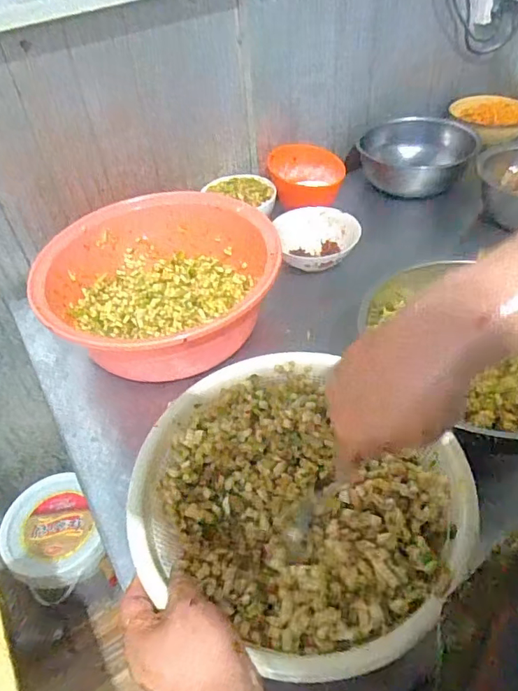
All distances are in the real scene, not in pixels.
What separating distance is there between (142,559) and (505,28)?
4.305ft

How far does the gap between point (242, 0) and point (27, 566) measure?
3.372 ft

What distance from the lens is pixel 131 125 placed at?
2.643ft

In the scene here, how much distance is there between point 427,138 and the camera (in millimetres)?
1061

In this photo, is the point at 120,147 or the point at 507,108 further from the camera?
the point at 507,108

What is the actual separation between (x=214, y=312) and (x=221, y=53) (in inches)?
16.98

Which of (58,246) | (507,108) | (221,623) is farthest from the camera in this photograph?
(507,108)

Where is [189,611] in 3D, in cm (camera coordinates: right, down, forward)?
(-4.6, 17.5, 32.4)

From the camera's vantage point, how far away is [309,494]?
17.15 inches

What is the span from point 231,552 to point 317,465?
11.0 cm

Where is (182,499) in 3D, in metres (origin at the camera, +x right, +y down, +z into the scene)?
(-0.070, 0.140, 0.450)

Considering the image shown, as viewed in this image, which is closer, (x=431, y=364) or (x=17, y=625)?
(x=431, y=364)

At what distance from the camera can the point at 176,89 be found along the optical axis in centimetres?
81.7

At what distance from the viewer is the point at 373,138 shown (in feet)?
3.39

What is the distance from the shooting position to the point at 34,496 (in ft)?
3.35

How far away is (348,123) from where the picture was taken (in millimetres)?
1105

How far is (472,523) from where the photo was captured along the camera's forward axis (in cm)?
37.9

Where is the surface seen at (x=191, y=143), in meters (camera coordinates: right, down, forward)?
(-0.121, -0.358, 0.893)

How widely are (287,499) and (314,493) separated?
0.02 m

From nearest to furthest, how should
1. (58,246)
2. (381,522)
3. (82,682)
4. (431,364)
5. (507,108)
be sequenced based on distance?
(431,364), (381,522), (58,246), (82,682), (507,108)

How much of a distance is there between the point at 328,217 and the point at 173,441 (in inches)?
21.47

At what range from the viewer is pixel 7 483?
107.2 centimetres

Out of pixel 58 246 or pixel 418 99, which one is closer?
pixel 58 246
